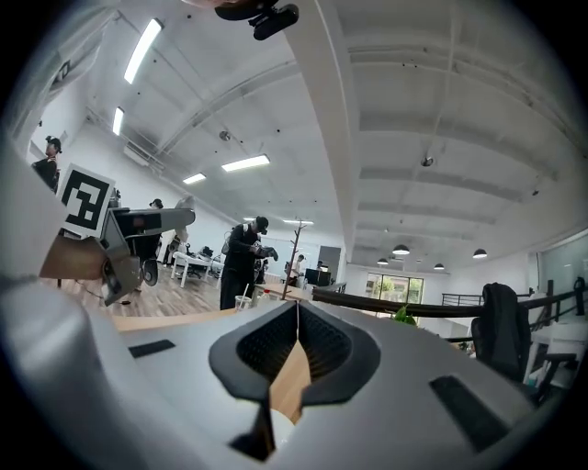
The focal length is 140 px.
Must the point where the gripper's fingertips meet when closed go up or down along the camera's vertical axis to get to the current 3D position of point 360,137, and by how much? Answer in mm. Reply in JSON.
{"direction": "up", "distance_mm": 2016}

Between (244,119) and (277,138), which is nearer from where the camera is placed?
(244,119)

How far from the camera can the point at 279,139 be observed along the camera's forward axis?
9.176 ft

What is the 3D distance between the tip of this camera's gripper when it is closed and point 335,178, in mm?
1588

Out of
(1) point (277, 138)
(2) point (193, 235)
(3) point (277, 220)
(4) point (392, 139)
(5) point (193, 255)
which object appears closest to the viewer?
(4) point (392, 139)

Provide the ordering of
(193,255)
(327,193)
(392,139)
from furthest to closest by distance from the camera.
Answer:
1. (327,193)
2. (193,255)
3. (392,139)

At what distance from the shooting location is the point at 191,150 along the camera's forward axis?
3.371 m

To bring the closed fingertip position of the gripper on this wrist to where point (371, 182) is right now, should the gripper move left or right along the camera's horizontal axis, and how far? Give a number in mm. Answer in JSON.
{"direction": "right", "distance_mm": 2079}

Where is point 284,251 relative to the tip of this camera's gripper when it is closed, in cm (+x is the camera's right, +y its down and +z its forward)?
(-51.3, 74.8, 606.3)

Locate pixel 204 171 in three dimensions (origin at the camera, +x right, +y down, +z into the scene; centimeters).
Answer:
(-346.7, -239.0, 445.3)

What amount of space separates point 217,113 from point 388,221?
6360 mm

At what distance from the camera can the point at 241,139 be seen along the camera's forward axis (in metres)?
2.919

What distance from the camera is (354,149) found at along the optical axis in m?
2.518

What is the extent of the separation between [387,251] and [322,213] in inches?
155.38

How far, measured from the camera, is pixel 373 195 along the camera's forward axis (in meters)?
3.942

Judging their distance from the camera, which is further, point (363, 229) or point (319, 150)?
point (363, 229)

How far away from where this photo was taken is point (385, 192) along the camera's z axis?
364.0 cm

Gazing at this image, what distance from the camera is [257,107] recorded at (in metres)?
2.072

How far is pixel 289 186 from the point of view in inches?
183.55

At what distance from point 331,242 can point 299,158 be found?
4.000 metres

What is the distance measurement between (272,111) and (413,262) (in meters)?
8.033

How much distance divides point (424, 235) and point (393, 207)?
2.333 m

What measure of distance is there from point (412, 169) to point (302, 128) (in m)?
2.736

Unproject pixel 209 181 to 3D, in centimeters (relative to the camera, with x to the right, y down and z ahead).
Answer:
(-370.5, -225.7, 516.2)

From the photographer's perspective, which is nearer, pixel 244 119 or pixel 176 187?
pixel 244 119

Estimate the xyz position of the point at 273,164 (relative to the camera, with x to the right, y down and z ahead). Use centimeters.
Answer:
(-65.0, -199.7, 372.6)

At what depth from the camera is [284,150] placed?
10.220 feet
